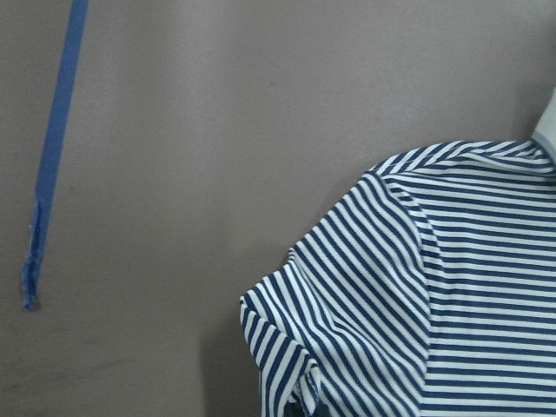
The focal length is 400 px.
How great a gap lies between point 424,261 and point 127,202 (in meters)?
0.170

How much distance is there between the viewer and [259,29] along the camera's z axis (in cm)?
26.3

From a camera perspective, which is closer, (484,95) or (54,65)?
(54,65)

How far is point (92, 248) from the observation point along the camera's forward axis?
0.704 feet

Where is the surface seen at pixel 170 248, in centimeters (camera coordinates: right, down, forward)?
(-5.9, 2.0, 22.0)

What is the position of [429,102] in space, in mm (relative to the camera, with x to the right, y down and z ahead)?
(100, -71, 267)

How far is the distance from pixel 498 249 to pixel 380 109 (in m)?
0.113

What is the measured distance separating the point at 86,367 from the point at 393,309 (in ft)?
0.526

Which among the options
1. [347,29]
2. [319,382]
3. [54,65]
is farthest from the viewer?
[347,29]

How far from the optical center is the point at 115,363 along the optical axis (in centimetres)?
20.2

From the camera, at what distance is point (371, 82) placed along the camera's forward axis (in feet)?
0.870

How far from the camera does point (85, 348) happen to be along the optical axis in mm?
202

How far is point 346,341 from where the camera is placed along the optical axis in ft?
0.668

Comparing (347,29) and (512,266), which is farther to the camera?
(347,29)

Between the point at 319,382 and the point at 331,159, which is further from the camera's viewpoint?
the point at 331,159

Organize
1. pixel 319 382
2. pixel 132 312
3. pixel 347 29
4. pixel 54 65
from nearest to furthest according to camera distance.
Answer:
pixel 319 382 → pixel 132 312 → pixel 54 65 → pixel 347 29

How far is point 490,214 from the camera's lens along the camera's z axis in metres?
0.250

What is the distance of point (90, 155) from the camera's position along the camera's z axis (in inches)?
8.95

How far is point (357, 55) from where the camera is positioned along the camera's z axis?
0.269m

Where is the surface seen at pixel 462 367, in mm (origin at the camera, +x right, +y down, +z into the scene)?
(101, 86, 222)

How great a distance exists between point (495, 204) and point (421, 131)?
2.54 inches

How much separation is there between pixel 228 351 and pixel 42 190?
0.436 feet

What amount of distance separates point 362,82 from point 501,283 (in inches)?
5.96
